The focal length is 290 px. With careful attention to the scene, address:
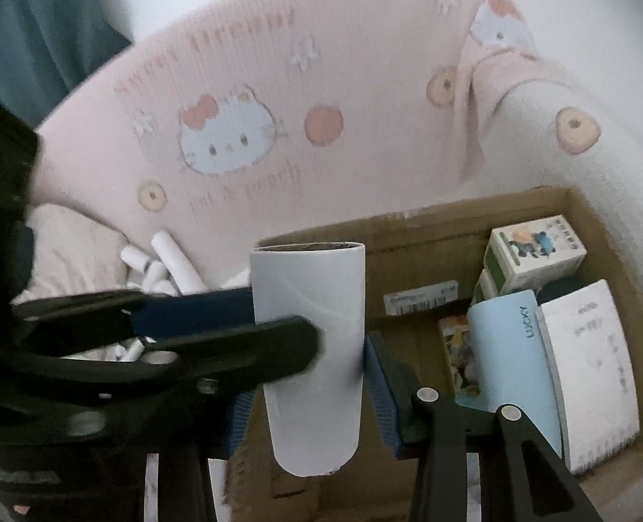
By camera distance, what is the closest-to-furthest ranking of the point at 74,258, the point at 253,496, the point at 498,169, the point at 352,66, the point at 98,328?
the point at 98,328 → the point at 253,496 → the point at 498,169 → the point at 352,66 → the point at 74,258

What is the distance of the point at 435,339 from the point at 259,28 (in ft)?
1.596

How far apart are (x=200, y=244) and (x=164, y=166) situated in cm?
16.4

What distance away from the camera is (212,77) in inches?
14.64

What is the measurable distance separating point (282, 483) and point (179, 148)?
0.503 metres

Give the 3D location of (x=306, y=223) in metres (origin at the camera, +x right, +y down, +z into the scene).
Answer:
(-0.027, -0.065, 0.512)

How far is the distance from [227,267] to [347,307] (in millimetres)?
431

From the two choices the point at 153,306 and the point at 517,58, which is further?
the point at 517,58

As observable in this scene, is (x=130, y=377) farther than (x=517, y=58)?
No

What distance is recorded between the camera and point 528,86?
223mm

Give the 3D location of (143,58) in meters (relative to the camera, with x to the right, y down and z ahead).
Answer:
(-0.287, -0.335, 0.328)

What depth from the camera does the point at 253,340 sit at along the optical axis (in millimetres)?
77

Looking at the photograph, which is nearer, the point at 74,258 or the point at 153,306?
the point at 153,306

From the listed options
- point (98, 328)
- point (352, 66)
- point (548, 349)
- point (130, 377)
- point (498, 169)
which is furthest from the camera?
point (352, 66)

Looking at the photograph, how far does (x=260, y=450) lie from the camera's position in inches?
5.76

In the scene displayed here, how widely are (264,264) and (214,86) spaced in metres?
0.426

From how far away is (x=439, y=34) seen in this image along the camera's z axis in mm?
317

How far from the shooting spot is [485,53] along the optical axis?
0.899 feet

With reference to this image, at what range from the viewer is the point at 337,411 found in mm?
102

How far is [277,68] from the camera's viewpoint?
37.3 centimetres

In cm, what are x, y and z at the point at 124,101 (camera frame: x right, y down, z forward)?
(-34.3, -28.2, 37.2)

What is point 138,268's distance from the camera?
0.508 meters

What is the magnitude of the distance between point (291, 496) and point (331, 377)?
0.144m
